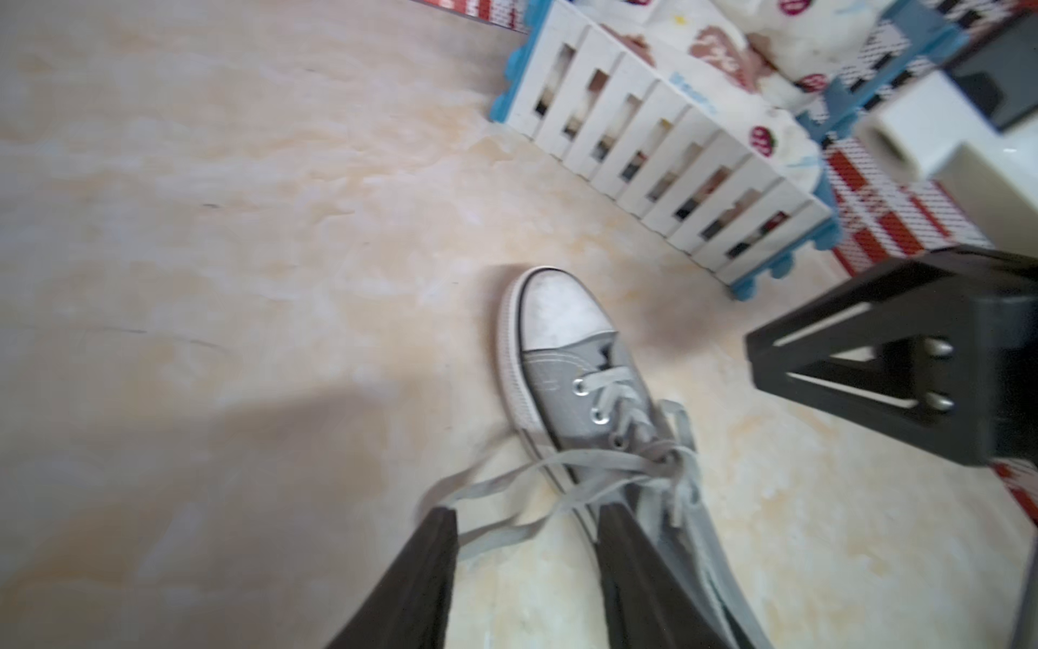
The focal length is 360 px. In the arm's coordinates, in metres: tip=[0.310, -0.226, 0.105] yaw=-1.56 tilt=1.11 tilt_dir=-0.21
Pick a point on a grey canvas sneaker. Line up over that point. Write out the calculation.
Grey canvas sneaker: pixel (611, 444)
Where the gripper would land: (441, 550)
Offset right in the image ≈ 0.072 m
Offset up in the image ≈ 0.042 m
Image right, in the arm's axes = (cos(yaw), sin(yaw)) = (cos(-1.56), sin(-1.56)) = (0.011, -1.000)
Image up, in the arm's axes = (-sin(yaw), cos(yaw)) = (1.000, 0.011)
Move = offset right × image right + offset up × image up = 0.072 × (0.011, -1.000) + 0.042 × (1.000, 0.011) = (0.043, -0.072) m
Target = tip + move = (0.310, -0.226) + (0.043, -0.072) = (0.353, -0.298) m
Length of the move = √(0.043² + (-0.072)²) = 0.084 m
Lined up to begin with (within 0.02 m)? 0.084 ≥ 0.02, so no
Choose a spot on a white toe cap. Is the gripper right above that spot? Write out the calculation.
White toe cap: pixel (560, 312)
Where the gripper would land: (441, 550)
Offset right in the image ≈ 0.044 m
Offset up in the image ≈ 0.108 m
Image right, in the arm's axes = (cos(yaw), sin(yaw)) = (cos(-1.56), sin(-1.56)) = (0.011, -1.000)
Image up, in the arm's axes = (-sin(yaw), cos(yaw)) = (1.000, 0.011)
Move = offset right × image right + offset up × image up = 0.044 × (0.011, -1.000) + 0.108 × (1.000, 0.011) = (0.108, -0.043) m
Target = tip + move = (0.310, -0.226) + (0.108, -0.043) = (0.418, -0.269) m
Length of the move = √(0.108² + (-0.043)²) = 0.116 m
Lined up (within 0.02 m)? 0.116 ≥ 0.02, so no
